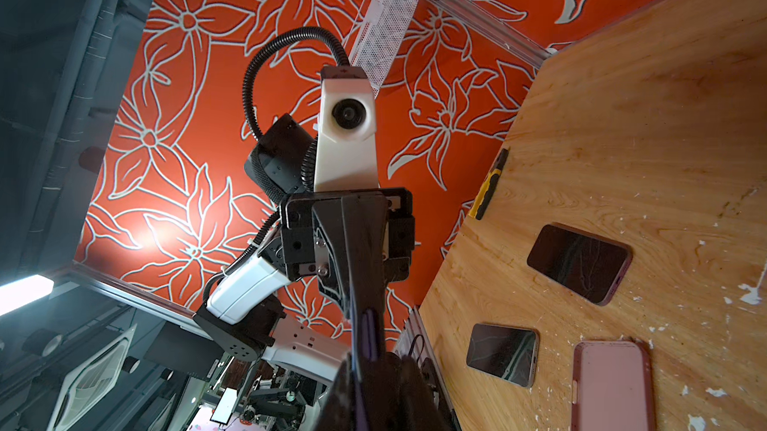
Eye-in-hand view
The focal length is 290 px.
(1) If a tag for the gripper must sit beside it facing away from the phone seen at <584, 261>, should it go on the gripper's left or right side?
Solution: left
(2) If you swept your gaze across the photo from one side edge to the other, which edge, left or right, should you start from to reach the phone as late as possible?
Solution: left
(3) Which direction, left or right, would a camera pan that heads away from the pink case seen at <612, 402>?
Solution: left
